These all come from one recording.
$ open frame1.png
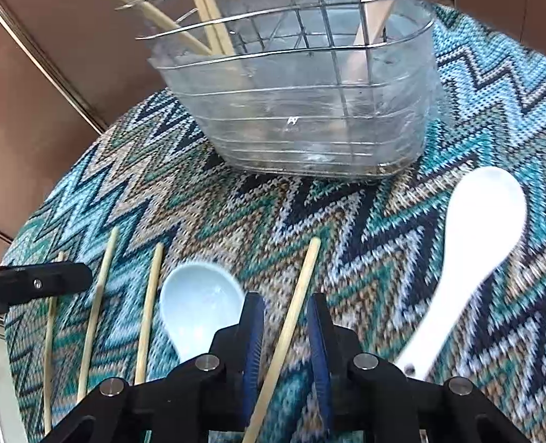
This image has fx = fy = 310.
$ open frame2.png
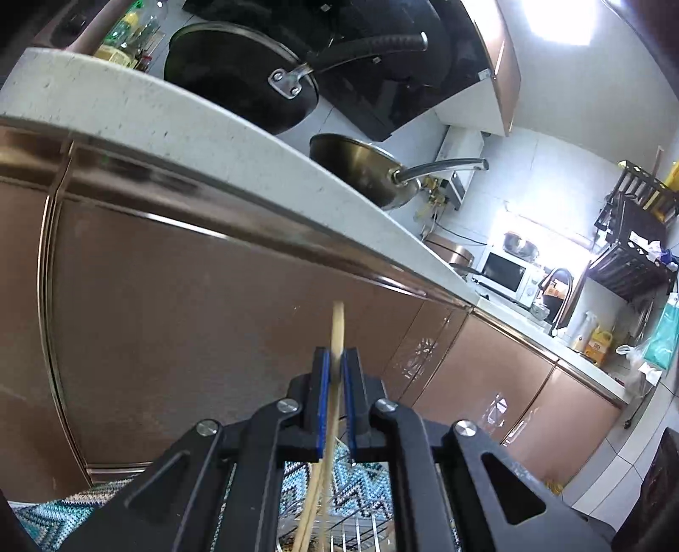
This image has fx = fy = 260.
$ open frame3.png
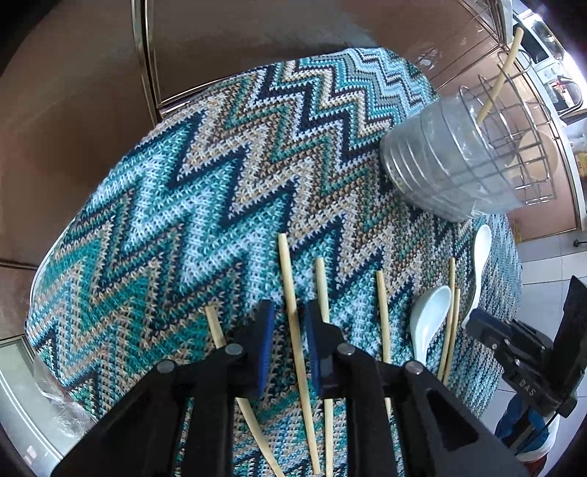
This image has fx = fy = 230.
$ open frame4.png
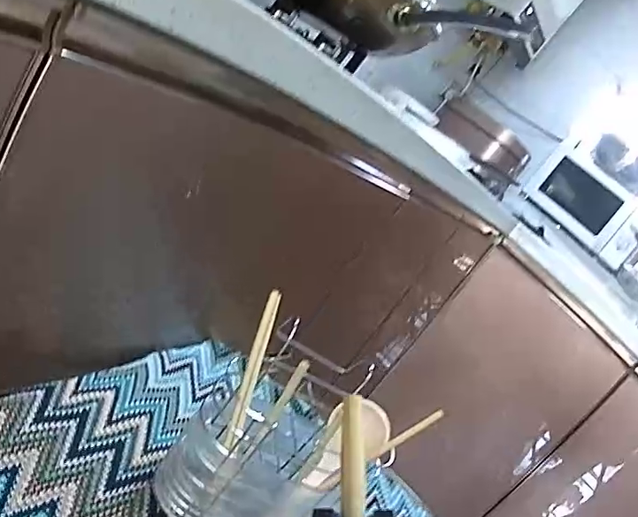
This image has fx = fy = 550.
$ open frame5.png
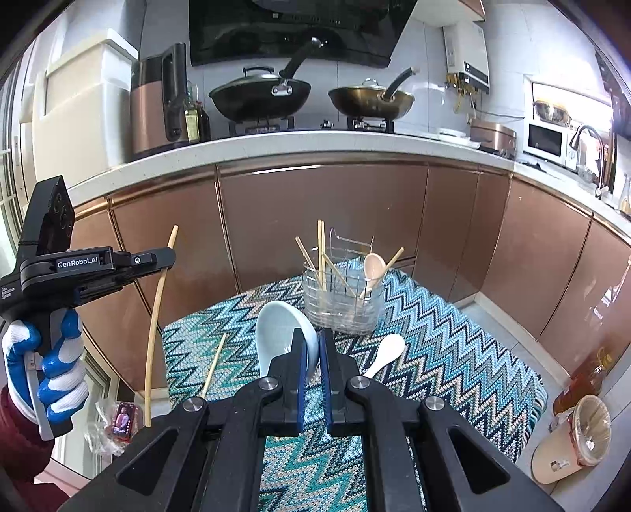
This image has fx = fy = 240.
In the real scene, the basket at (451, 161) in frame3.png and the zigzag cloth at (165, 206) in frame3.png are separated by 192mm, point to point.
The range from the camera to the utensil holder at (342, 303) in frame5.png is 398mm.
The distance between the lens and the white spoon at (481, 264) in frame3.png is 224mm.
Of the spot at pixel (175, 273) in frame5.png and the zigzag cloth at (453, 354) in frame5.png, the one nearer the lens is the zigzag cloth at (453, 354) in frame5.png.
